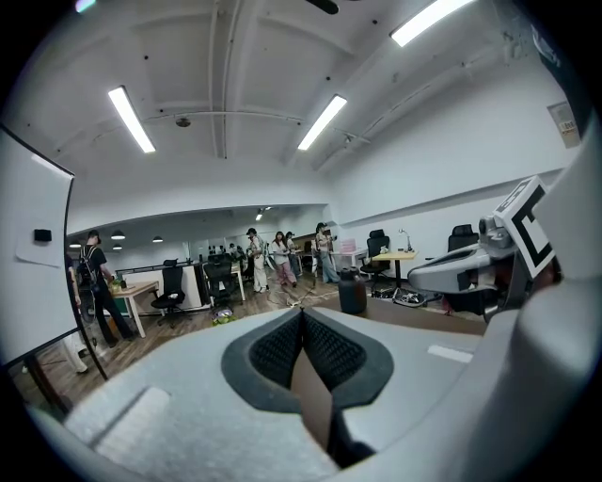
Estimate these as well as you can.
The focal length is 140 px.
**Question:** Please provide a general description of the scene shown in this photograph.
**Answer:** The photograph shows a wide, fisheye view of a bright indoor workspace with white walls and a white ceiling. Parts of a grey gripper with dark, textured fingers fill the foreground, and a robotic arm is visible at the right. Several people stand in the background among desks and black office chairs.

**Question:** Depth check: which is nearer the camera, the surface at (181, 310) or the surface at (227, 170)?
**Answer:** surface at (181, 310)

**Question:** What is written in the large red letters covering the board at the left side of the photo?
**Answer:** The board has no large red letters.

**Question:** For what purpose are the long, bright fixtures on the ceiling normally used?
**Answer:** Lighting the room.

**Question:** Which is closer: the black jug at (353, 294), the surface at (182, 320)?
**Answer:** black jug at (353, 294)

